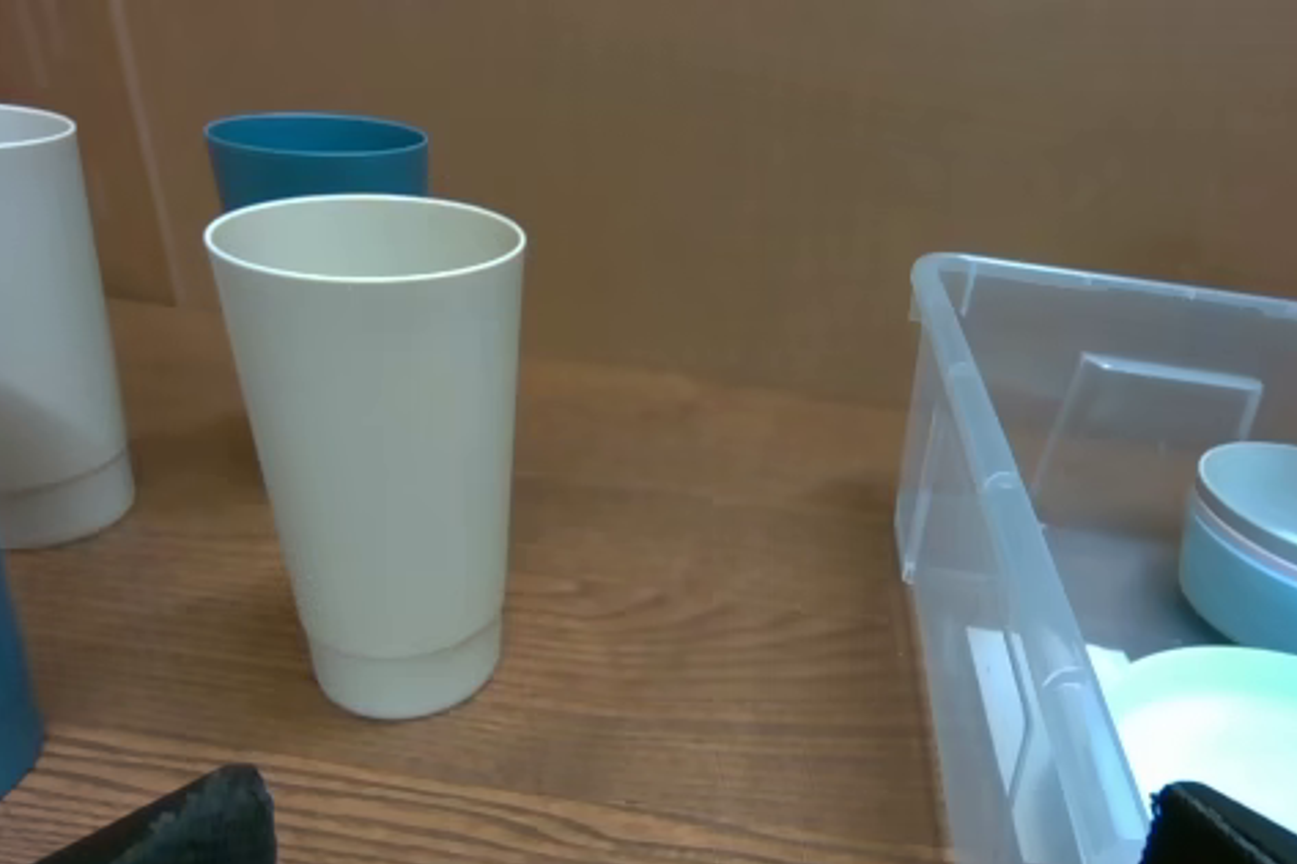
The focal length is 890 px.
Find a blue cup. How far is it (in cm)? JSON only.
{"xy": [338, 160], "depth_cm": 34.7}
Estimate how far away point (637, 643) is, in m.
0.371
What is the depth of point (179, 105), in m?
0.561
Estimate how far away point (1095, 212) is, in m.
0.540
